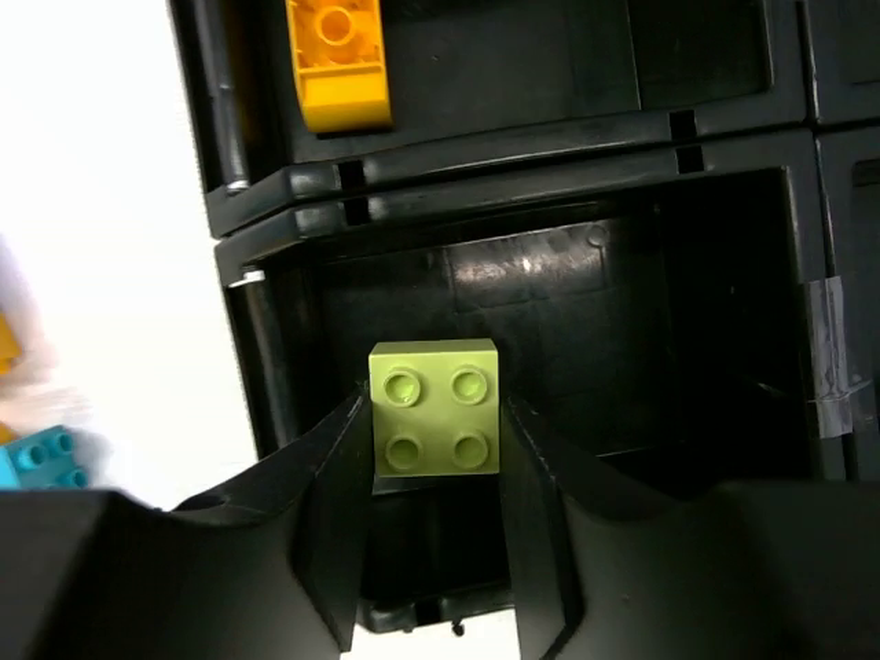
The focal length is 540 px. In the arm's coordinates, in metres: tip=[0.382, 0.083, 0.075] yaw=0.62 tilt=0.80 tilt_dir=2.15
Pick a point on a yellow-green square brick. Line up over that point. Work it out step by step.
Yellow-green square brick: pixel (433, 406)
Where the gripper would land: (435, 403)
Error right in the picture ≈ -0.001 m
Error up in the picture ≈ 0.002 m
Picture right, in the arm's axes = (cos(yaw), sin(yaw)) = (cos(0.62), sin(0.62)) = (0.814, 0.581)
Picture up, in the arm's axes = (-sin(yaw), cos(yaw)) = (-0.581, 0.814)
Move = error right × picture right + error up × picture up = -0.001 × (0.814, 0.581) + 0.002 × (-0.581, 0.814) = (-0.002, 0.001) m
Target = tip + move = (0.382, 0.083) + (-0.002, 0.001) = (0.380, 0.084) m
Distance to move = √((-0.002)² + 0.001²) = 0.002 m
Lined up to begin with (within 0.02 m)? 0.002 < 0.02, so yes
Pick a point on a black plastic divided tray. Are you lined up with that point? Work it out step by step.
Black plastic divided tray: pixel (550, 149)
Where the gripper would land: (435, 403)
Error right in the picture ≈ 0.030 m
Error up in the picture ≈ 0.067 m
Picture right, in the arm's axes = (cos(yaw), sin(yaw)) = (cos(0.62), sin(0.62)) = (0.814, 0.581)
Picture up, in the arm's axes = (-sin(yaw), cos(yaw)) = (-0.581, 0.814)
Move = error right × picture right + error up × picture up = 0.030 × (0.814, 0.581) + 0.067 × (-0.581, 0.814) = (-0.015, 0.072) m
Target = tip + move = (0.382, 0.083) + (-0.015, 0.072) = (0.367, 0.155) m
Distance to move = √((-0.015)² + 0.072²) = 0.074 m
Lined up (within 0.02 m)? 0.074 ≥ 0.02, so no
